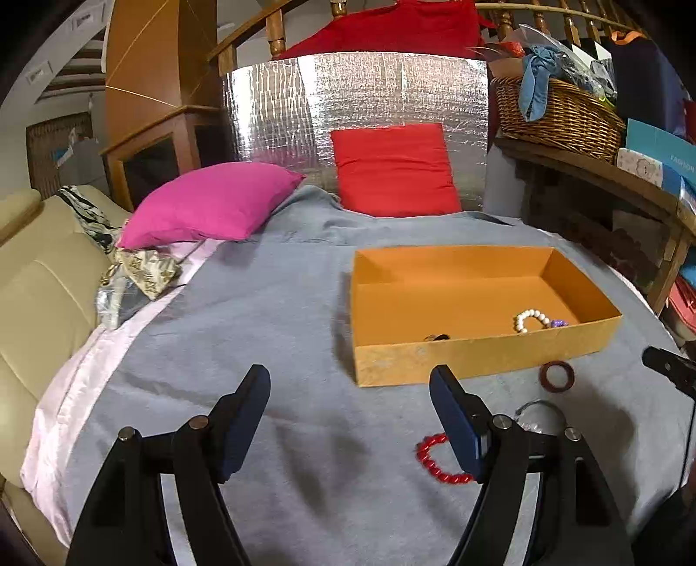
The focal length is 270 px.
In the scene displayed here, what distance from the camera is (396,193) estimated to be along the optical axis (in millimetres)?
778

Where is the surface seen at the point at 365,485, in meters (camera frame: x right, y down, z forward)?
(0.015, 0.156, 0.185)

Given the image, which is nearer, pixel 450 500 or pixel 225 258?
pixel 450 500

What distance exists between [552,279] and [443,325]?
25.7 centimetres

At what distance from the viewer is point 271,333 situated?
35.1 cm

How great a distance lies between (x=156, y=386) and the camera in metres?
0.27

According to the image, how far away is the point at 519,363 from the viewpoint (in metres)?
0.25

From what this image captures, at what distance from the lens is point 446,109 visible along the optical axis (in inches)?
30.17

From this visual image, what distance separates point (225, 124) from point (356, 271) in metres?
0.90

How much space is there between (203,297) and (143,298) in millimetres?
212

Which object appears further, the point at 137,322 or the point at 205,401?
the point at 137,322

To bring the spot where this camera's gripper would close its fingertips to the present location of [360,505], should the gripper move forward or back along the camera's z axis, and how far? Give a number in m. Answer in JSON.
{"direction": "forward", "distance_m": 0.039}

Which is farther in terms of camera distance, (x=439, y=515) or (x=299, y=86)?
(x=299, y=86)

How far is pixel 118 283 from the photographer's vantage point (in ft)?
1.46

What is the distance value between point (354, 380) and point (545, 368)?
0.23 metres

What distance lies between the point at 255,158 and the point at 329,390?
942 mm

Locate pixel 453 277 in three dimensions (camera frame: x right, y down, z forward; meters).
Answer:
(0.173, -0.034, 0.413)

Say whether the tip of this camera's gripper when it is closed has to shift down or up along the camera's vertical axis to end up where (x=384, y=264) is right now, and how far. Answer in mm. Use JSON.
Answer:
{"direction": "up", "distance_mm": 88}

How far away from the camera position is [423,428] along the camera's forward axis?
0.22 metres

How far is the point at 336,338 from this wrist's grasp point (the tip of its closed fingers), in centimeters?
20.7

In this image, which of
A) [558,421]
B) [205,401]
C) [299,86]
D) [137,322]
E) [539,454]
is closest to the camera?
[539,454]

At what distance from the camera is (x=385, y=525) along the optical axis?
152 mm

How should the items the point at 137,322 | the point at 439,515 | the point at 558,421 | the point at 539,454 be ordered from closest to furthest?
1. the point at 539,454
2. the point at 439,515
3. the point at 558,421
4. the point at 137,322

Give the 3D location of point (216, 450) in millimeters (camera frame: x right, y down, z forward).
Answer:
(-39, 45, 63)

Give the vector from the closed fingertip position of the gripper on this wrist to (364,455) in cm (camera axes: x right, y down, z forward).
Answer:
(1.5, 10.4, 7.8)

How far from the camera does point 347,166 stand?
82.4 cm

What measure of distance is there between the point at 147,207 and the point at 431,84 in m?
0.99
